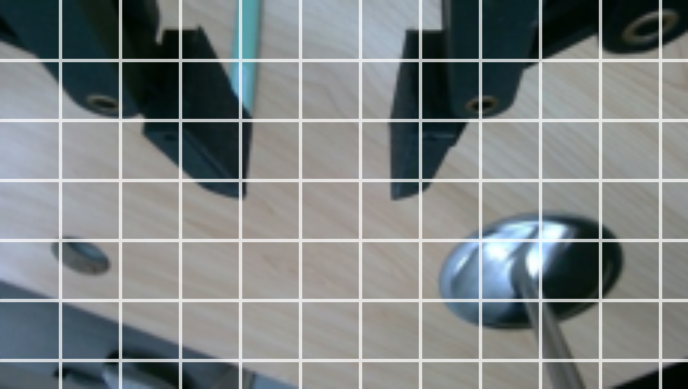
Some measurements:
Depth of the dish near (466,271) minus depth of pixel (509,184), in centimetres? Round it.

5

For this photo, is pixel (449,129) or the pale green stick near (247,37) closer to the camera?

pixel (449,129)

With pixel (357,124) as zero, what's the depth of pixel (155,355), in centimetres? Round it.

132

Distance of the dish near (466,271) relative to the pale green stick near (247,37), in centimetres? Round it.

24

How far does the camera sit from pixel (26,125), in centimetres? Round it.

26

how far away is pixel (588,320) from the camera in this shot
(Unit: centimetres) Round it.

35

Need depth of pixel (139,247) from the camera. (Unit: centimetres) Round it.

33

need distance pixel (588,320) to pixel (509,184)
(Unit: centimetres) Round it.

19

